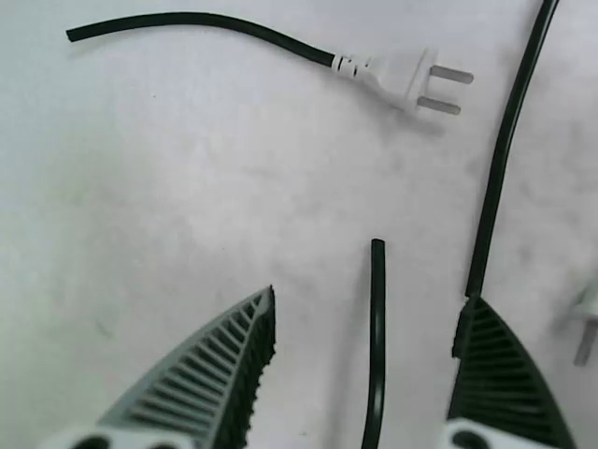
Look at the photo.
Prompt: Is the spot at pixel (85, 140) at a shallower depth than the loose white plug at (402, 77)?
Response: nope

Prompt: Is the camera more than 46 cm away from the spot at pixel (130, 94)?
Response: nope

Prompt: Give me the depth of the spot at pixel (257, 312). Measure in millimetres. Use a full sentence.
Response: The spot at pixel (257, 312) is at a depth of 108 mm.

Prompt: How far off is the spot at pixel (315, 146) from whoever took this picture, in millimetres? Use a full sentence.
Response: From where the picture was taken, the spot at pixel (315, 146) is about 174 mm away.

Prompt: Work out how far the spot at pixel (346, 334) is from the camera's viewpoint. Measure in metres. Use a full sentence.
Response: The z-distance from the camera to the spot at pixel (346, 334) is 0.160 m.

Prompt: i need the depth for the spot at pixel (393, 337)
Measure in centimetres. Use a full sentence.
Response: Looking through the camera, the spot at pixel (393, 337) is about 15.6 cm away.

